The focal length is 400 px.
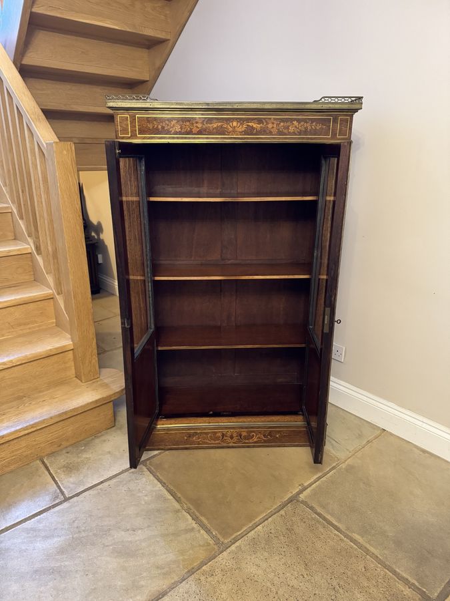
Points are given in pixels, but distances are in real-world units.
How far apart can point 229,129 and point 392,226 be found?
3.04ft

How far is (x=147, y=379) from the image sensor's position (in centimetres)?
201

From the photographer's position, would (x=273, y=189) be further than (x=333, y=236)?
Yes

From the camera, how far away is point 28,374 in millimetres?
2029

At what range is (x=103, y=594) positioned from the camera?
1.32m

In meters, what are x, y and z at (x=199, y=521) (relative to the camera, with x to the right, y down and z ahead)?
(-0.10, 0.89, 1.61)

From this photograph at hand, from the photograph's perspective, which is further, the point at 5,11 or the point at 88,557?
the point at 5,11

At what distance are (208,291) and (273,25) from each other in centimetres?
144

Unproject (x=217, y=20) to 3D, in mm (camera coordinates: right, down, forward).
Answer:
(-43, -1623, 2311)

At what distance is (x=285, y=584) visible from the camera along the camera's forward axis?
1.36 m

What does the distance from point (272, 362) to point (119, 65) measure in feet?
6.95

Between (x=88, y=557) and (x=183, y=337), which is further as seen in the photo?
(x=183, y=337)

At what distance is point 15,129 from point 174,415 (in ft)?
5.84

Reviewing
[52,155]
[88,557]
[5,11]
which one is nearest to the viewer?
[88,557]

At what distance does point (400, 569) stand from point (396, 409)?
2.76 feet

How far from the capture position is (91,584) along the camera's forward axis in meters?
1.36

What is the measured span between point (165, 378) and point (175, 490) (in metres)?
0.71

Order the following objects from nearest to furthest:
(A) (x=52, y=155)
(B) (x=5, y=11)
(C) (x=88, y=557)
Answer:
(C) (x=88, y=557), (A) (x=52, y=155), (B) (x=5, y=11)

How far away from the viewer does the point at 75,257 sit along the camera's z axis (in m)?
1.96

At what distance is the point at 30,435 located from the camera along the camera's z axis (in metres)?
1.88

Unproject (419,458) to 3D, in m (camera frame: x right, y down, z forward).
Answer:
(0.96, 0.78, 1.96)

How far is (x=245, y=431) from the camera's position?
208cm

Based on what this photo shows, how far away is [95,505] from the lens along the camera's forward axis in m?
1.67
